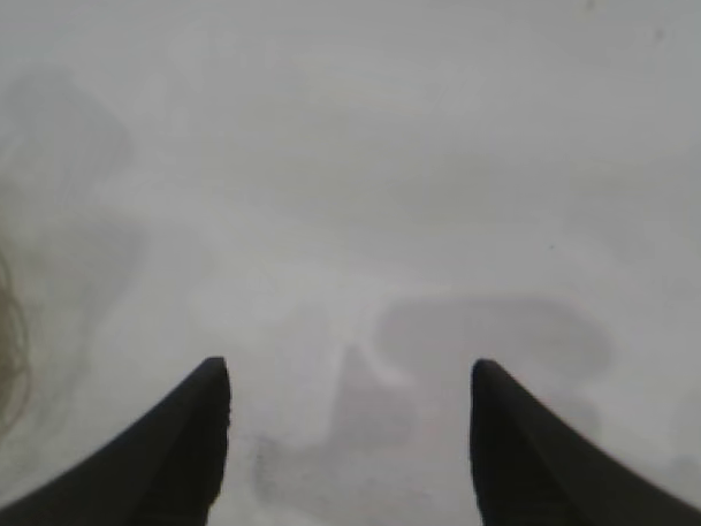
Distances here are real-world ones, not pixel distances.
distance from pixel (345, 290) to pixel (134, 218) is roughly 11cm
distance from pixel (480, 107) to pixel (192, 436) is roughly 22cm
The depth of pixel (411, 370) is 24cm.
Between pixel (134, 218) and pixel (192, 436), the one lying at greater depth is pixel (134, 218).
